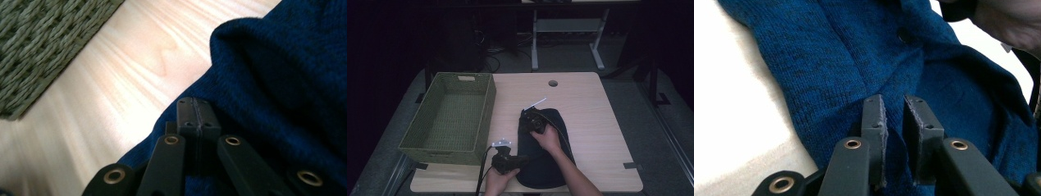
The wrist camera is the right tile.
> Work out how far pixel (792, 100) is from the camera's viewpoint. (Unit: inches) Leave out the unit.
3.8
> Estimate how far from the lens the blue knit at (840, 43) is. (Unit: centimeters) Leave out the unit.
13.2
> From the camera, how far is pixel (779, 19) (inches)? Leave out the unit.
4.2
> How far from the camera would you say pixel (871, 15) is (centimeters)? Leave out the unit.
17.1
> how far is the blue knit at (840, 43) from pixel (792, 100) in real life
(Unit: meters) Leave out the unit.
0.054
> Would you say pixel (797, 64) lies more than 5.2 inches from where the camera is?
No.
